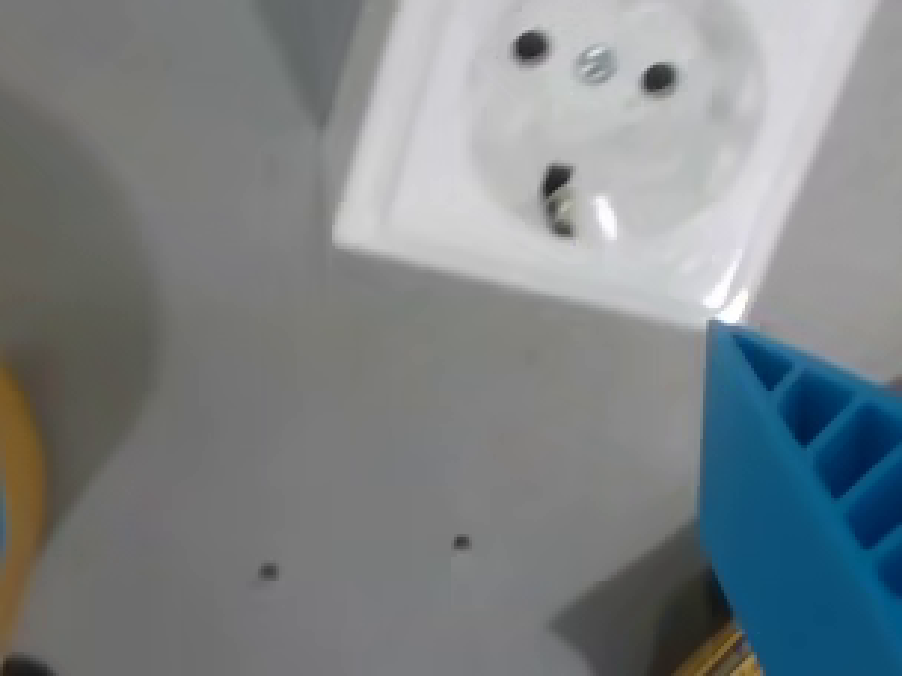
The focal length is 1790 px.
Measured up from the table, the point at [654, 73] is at 3 centimetres.
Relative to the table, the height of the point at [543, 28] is 3 centimetres.
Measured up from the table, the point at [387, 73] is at 5 centimetres.
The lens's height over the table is 28 centimetres.
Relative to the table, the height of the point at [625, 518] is 0 centimetres.
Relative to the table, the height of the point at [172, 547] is 0 centimetres.
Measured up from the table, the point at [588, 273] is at 5 centimetres.
